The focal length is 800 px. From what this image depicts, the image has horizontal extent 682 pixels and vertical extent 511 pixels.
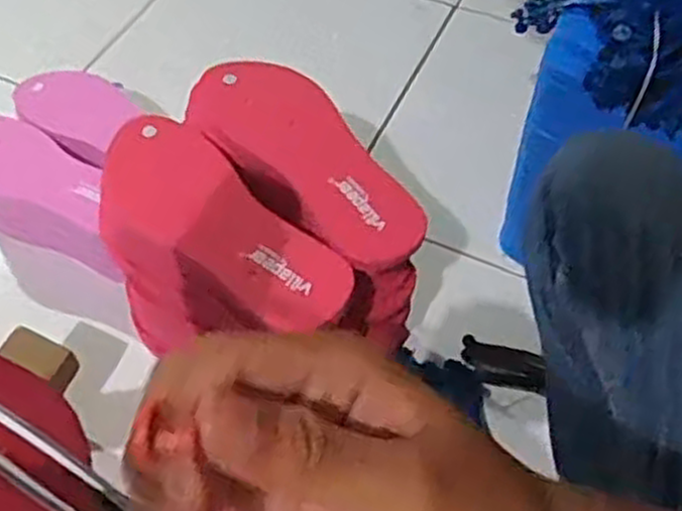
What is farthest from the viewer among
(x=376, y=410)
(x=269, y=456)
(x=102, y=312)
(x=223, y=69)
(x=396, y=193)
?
(x=102, y=312)

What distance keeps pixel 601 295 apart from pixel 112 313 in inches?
19.94

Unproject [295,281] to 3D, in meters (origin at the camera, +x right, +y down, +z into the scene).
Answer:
(-0.034, 0.017, 0.576)

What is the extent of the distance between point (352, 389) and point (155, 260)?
41.7 cm

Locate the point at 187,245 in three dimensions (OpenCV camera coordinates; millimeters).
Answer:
(-113, -8, 581)

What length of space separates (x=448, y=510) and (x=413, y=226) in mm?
399

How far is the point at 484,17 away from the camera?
1.081 metres

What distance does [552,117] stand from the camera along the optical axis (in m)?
0.694

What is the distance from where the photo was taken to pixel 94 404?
758 mm

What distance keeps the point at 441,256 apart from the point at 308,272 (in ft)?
1.020

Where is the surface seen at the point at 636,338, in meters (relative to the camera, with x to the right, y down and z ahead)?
(0.170, 0.046, 0.477)

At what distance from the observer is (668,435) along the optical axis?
18.42 inches

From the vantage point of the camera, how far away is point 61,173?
2.615 feet

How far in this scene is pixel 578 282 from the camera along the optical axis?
1.619ft

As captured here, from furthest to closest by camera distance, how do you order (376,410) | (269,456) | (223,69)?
(223,69) > (376,410) > (269,456)

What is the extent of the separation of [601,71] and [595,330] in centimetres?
20.9

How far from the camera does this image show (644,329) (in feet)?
1.570

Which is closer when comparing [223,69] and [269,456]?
[269,456]

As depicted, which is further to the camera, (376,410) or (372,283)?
(372,283)

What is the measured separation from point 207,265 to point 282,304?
0.210 feet

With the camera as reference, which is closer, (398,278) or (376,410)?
(376,410)

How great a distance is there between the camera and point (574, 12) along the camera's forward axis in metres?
0.677

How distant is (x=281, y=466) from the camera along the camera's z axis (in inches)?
7.90
